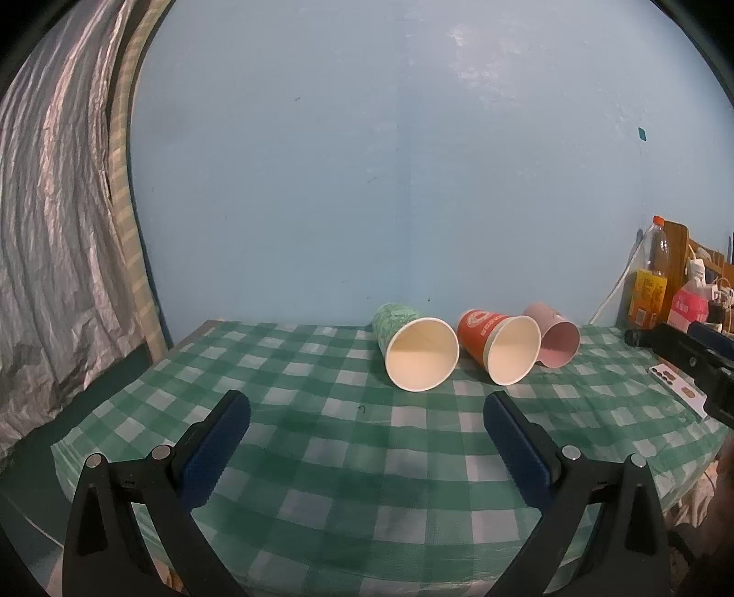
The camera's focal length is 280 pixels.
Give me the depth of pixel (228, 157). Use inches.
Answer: 15.4 inches
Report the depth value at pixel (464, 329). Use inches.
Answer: 14.4 inches
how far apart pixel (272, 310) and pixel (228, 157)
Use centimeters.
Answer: 28.6 centimeters
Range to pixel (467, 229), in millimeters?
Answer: 420 millimeters
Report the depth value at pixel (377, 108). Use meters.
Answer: 0.358 meters
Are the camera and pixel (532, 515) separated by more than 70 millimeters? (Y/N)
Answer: Y
